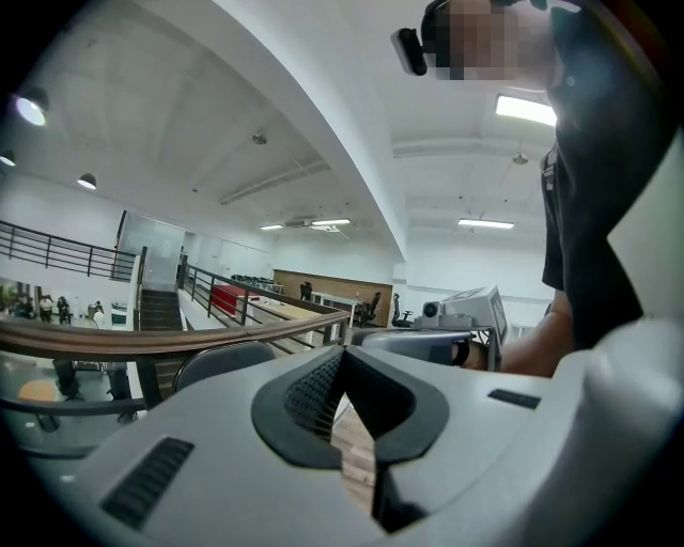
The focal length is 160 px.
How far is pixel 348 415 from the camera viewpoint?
1.188m

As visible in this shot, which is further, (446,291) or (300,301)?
(446,291)

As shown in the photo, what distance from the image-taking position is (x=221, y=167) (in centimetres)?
287.2

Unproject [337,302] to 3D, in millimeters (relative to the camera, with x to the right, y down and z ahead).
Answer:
(-164, 1100, 5024)

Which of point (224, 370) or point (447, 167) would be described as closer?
point (224, 370)

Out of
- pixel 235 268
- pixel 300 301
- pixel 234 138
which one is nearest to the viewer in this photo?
pixel 300 301

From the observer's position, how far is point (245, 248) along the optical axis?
563.4 cm

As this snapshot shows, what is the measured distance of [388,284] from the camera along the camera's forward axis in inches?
183.23

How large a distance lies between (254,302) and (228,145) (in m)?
3.020

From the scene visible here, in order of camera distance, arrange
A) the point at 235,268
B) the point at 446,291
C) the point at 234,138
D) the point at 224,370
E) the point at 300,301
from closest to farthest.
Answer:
the point at 224,370 < the point at 300,301 < the point at 234,138 < the point at 446,291 < the point at 235,268

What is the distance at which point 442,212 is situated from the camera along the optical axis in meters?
3.276

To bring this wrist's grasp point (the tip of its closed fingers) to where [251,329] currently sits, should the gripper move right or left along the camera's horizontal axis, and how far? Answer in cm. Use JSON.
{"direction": "left", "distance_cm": 36.2}

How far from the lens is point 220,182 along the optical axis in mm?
3468

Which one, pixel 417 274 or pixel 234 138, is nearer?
pixel 234 138

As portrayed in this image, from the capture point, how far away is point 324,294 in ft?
17.778

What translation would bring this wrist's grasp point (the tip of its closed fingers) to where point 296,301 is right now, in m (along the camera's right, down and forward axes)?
(-0.462, 0.281, 1.437)

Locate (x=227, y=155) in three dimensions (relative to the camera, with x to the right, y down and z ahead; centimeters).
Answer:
(-239.2, -234.6, 251.6)

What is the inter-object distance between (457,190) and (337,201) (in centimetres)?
280.1

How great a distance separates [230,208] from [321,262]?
3843mm

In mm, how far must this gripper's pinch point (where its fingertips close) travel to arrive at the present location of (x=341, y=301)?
4763

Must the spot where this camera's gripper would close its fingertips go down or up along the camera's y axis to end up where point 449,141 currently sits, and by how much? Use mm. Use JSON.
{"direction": "up", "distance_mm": 1829}

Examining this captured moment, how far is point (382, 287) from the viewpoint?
4.722m

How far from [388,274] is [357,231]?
5.804 feet

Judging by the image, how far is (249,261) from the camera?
19.081ft

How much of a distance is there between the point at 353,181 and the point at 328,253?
14.461 feet

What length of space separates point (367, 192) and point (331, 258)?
4190 millimetres

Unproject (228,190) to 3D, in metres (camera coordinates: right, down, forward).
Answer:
(-3.362, -2.288, 3.906)
